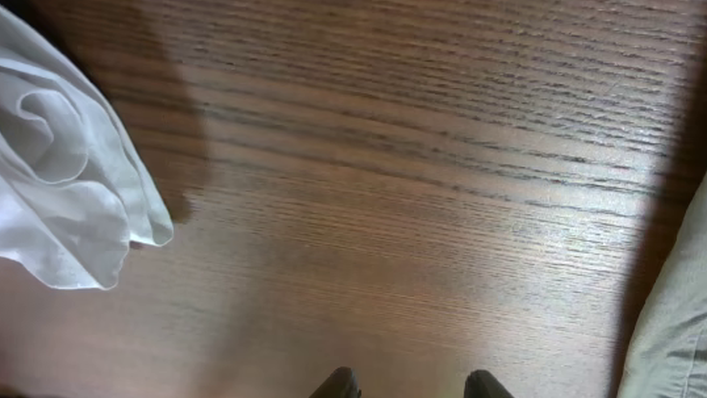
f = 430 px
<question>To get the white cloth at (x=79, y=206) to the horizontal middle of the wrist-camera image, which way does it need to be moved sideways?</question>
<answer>right</answer>
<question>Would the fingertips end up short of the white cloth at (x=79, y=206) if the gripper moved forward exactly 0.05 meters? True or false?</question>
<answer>true</answer>
